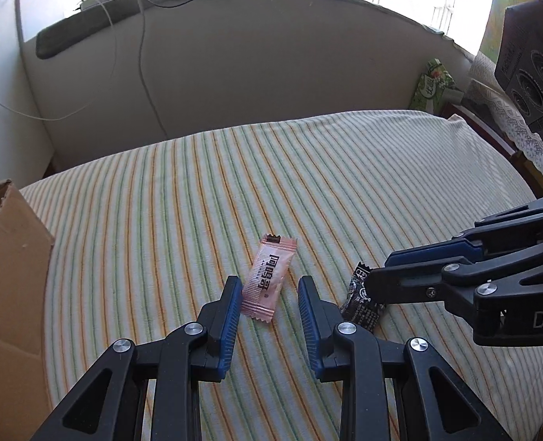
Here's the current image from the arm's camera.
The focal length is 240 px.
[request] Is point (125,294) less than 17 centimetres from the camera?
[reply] Yes.
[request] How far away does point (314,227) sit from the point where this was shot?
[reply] 15.6 centimetres.
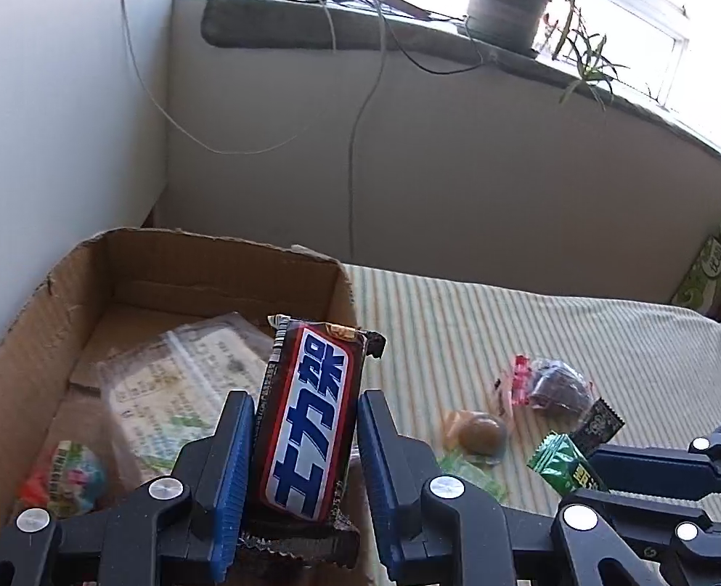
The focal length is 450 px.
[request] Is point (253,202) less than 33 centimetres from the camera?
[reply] No.
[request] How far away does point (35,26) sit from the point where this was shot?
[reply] 21.6 centimetres.
